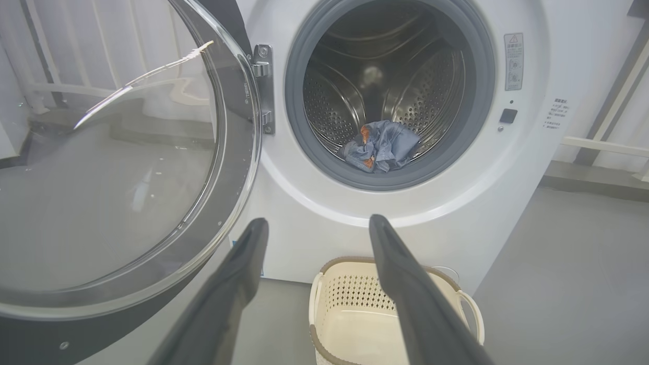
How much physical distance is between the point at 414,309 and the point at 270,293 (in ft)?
2.08

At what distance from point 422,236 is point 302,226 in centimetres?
25.7

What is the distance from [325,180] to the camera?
1.678 ft

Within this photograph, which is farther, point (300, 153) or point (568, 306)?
point (568, 306)

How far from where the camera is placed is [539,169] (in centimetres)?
43.6

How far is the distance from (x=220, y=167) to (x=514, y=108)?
46.7 centimetres

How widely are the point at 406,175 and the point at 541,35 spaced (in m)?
0.28

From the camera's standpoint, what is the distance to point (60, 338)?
0.726 feet

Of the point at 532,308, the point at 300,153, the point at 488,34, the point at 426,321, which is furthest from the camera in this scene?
the point at 532,308

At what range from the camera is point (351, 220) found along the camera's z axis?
536 mm

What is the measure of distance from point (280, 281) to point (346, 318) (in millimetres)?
197

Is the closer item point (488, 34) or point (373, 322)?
point (488, 34)

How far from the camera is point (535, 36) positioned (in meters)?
0.36

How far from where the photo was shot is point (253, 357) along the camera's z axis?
48.8cm

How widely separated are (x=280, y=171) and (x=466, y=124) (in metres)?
0.35

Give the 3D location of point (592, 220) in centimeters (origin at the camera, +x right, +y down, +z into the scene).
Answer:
(117.1, 16.4, 103.7)

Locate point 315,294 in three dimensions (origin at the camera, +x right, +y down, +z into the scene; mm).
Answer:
(-15, 202, 445)

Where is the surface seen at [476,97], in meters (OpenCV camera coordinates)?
(0.248, -0.137, 0.410)

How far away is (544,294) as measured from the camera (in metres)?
0.68

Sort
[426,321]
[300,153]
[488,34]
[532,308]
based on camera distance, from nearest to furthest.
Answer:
1. [426,321]
2. [488,34]
3. [300,153]
4. [532,308]

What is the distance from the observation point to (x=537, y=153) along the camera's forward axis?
1.390ft

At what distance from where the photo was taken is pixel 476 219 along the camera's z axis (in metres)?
0.50

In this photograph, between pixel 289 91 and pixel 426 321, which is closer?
pixel 426 321
